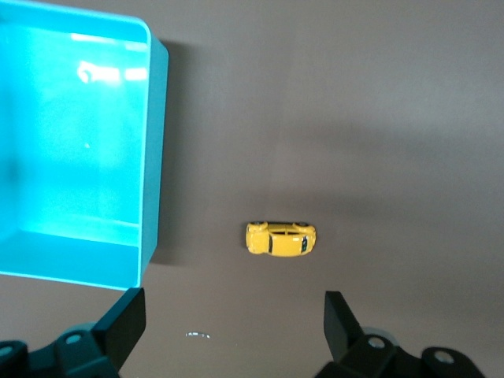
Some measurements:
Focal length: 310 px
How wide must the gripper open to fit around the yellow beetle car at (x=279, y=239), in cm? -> 4.9 centimeters
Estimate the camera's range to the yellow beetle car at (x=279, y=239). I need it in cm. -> 44.3 centimeters
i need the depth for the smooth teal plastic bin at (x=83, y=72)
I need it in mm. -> 412 millimeters
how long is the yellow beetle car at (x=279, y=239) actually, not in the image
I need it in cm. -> 10.4 centimeters
